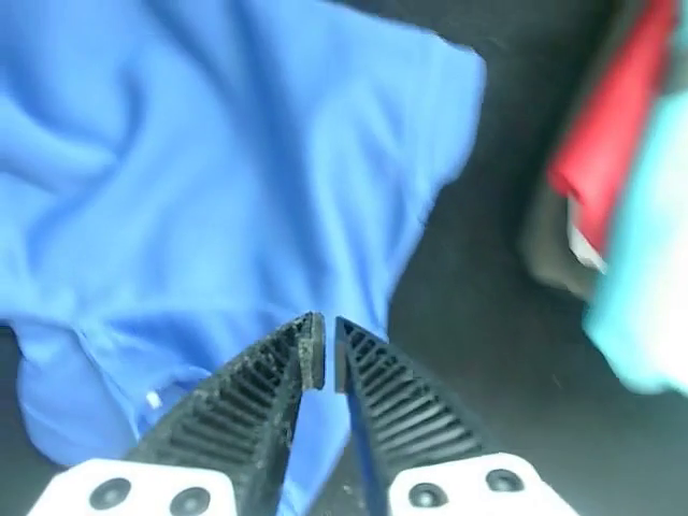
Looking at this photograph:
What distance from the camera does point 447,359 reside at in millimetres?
227

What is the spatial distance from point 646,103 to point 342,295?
13.5 centimetres

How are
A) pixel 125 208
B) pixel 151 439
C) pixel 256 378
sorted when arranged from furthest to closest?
pixel 125 208
pixel 256 378
pixel 151 439

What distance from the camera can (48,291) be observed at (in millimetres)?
200

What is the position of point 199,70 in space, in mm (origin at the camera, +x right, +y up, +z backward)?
(-64, 79, -204)

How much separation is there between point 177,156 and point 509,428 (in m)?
0.196

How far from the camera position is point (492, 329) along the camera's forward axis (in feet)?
0.748

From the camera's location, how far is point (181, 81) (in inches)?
8.00

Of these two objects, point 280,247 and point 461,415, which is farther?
point 280,247

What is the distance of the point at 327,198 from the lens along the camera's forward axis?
0.690ft

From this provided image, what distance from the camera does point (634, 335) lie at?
16.1cm

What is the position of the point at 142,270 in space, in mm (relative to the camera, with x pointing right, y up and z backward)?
(-90, -5, -207)

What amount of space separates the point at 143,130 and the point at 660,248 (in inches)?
7.82

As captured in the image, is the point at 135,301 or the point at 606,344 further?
the point at 135,301

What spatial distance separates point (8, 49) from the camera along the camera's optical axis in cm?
19.2

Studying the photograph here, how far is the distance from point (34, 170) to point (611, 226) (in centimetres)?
22.2

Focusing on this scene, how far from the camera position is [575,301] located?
0.760 feet

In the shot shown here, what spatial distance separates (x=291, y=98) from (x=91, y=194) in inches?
3.63

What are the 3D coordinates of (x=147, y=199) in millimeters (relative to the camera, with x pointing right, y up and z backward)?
(-87, 25, -205)

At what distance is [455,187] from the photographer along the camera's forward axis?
221mm

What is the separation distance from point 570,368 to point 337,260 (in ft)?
0.409

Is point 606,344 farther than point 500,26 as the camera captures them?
No

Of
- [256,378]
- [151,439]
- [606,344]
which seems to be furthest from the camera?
[606,344]
